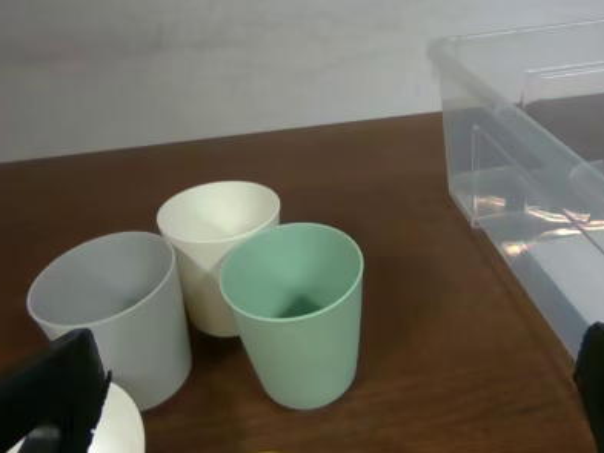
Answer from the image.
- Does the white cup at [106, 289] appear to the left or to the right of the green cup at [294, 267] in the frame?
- left
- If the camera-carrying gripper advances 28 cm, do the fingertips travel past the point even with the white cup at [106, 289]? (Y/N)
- Y
